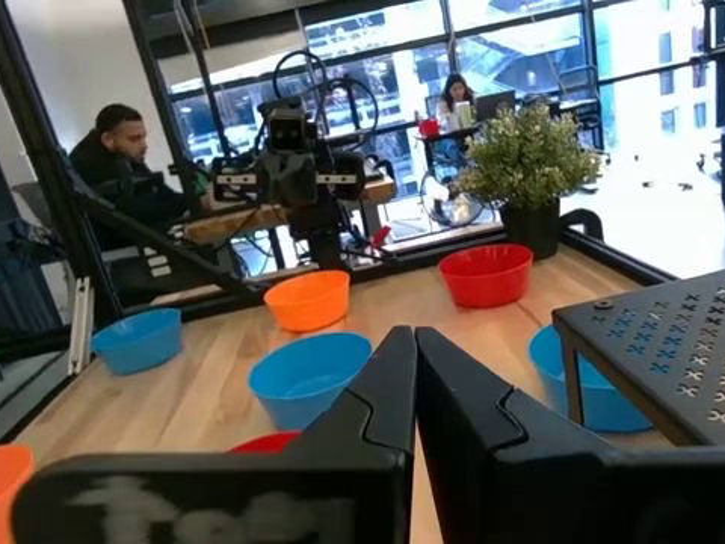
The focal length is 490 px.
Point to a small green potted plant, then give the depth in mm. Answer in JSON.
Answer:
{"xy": [532, 159], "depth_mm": 619}

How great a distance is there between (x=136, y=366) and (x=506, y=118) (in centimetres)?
57.8

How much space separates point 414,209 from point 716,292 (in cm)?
403.0

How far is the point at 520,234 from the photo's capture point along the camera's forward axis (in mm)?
699

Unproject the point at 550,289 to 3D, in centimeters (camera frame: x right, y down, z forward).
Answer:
(23.2, 2.1, 59.8)

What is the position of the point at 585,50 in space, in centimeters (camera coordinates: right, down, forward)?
(190.8, -189.5, 411.6)

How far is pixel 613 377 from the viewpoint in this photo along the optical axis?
0.19 meters

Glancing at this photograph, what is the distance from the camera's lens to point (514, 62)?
419.3cm

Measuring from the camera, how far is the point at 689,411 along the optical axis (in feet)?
0.51

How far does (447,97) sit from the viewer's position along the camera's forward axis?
420.6cm

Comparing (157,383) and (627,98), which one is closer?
(157,383)

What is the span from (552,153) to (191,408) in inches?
20.58

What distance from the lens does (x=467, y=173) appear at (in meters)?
0.66

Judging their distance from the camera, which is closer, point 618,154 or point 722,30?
point 722,30

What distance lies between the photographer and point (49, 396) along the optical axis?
625mm

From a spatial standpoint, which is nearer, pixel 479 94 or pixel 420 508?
pixel 420 508

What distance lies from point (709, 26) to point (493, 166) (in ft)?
14.01

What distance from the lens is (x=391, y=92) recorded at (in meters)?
4.31
